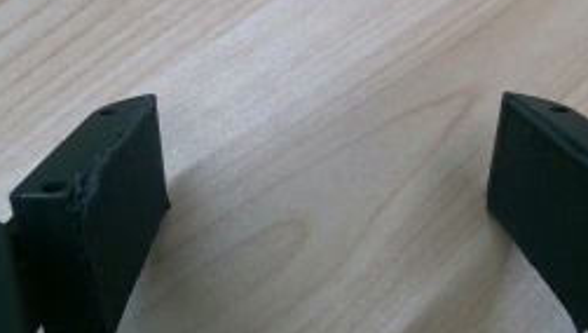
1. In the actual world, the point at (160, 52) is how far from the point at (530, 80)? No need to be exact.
around 4 inches
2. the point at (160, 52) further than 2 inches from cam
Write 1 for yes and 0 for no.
1
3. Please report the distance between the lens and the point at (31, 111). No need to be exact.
around 5 inches
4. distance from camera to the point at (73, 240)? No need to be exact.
around 3 inches
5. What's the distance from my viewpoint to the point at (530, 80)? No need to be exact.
around 5 inches
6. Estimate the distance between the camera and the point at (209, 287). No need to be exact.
around 5 inches
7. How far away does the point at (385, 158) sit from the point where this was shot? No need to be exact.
around 5 inches
